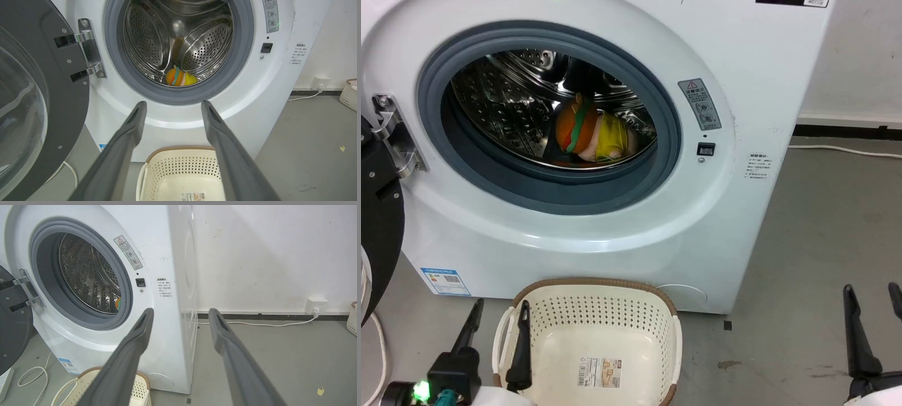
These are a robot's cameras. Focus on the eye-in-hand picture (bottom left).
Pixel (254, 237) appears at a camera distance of 67.6 cm.
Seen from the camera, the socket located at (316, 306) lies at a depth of 74.9 cm.
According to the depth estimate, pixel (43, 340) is 97.9 cm from the camera.
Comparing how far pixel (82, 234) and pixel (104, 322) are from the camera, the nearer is pixel (82, 234).
